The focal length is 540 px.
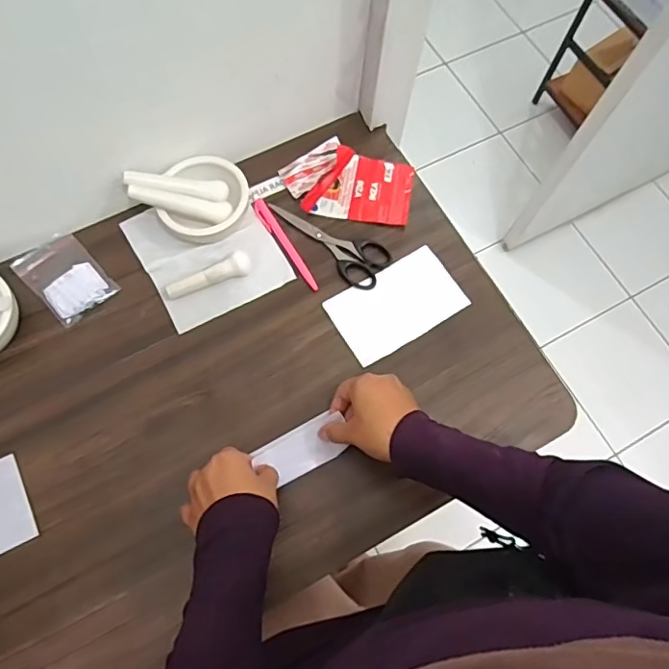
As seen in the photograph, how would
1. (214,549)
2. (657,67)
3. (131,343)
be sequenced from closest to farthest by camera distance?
(214,549) < (131,343) < (657,67)

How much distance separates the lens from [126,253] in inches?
23.72

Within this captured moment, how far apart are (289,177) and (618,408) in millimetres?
1288

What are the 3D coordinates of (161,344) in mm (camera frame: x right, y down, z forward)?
(-180, 11, 563)

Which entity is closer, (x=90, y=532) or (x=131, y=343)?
(x=90, y=532)

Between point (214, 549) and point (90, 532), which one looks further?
point (90, 532)

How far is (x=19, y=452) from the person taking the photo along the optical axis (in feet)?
1.71

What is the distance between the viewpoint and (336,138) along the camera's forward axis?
63.4cm

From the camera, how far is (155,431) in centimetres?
53.2

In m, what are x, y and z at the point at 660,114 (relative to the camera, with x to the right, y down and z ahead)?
(0.888, -0.597, 1.463)

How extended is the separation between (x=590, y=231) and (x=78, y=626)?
1.55 m

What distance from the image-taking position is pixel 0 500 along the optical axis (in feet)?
1.66

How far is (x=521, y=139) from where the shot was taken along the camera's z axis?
1.60 m

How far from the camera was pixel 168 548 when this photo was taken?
19.71 inches

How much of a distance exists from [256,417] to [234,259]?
0.17 meters

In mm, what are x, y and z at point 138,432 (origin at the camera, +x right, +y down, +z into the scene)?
(-193, 96, 531)

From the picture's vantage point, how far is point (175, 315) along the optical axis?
572 millimetres

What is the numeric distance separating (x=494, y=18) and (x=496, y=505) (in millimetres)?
2051

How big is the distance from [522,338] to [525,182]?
121.8 cm

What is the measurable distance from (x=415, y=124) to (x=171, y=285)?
1444mm

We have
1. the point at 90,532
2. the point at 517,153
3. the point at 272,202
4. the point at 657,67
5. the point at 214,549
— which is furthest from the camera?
the point at 517,153

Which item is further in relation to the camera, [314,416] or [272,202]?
[272,202]

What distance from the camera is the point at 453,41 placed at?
6.739 ft
